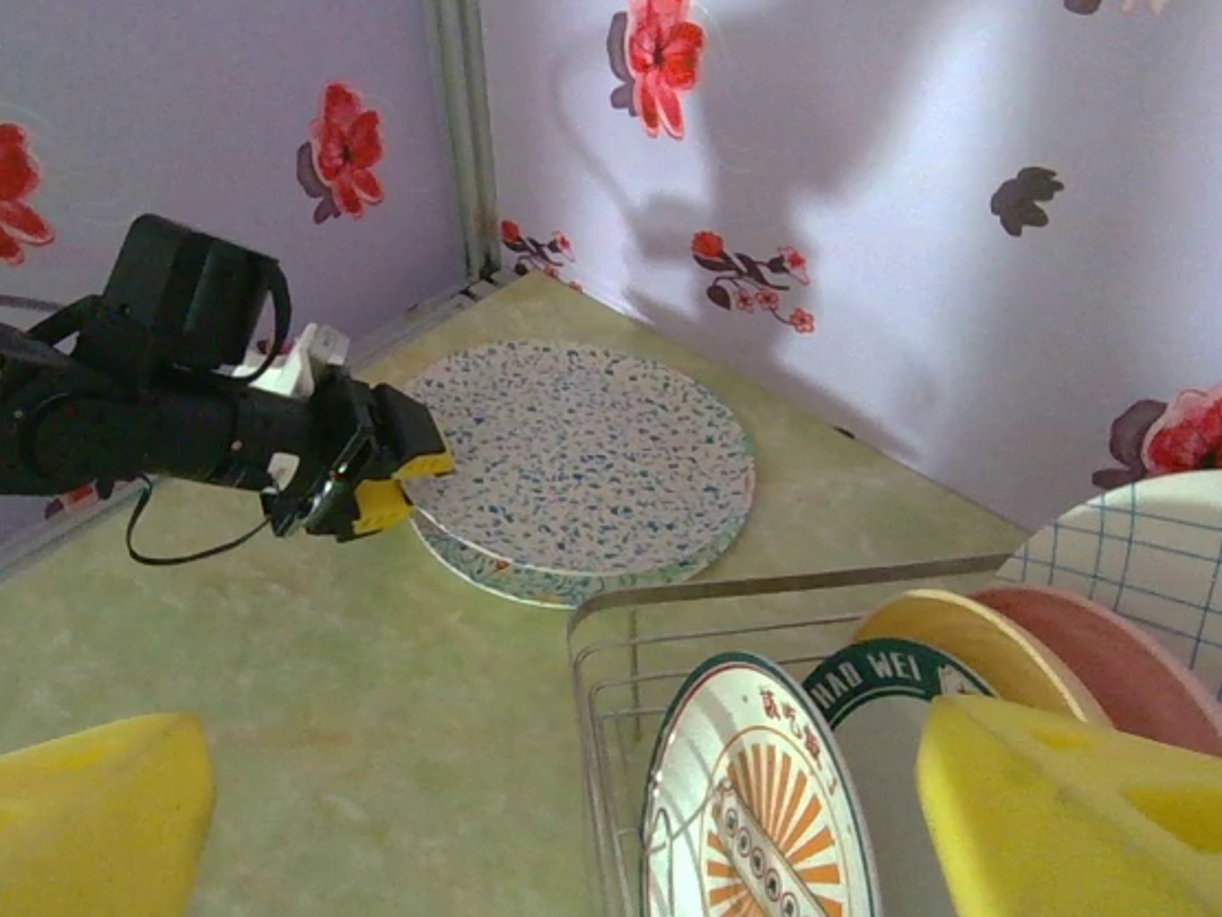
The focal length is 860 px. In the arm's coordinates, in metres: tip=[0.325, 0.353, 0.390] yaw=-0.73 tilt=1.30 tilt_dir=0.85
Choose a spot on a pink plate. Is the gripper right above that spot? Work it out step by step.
Pink plate: pixel (1141, 685)
Spot straight below the gripper: below the picture
Error right in the picture ≈ 0.184 m
Error up in the picture ≈ 0.107 m
Picture right, in the arm's axes = (cos(yaw), sin(yaw)) = (cos(-0.73), sin(-0.73)) = (0.745, -0.667)
Picture up, in the arm's axes = (-sin(yaw), cos(yaw)) = (0.667, 0.745)
Move = error right × picture right + error up × picture up = 0.184 × (0.745, -0.667) + 0.107 × (0.667, 0.745) = (0.208, -0.043) m
New position = tip + move = (0.325, 0.353) + (0.208, -0.043) = (0.533, 0.310) m
Distance to move = √(0.208² + (-0.043)²) = 0.212 m
Lined up (within 0.02 m)? 0.212 ≥ 0.02, so no
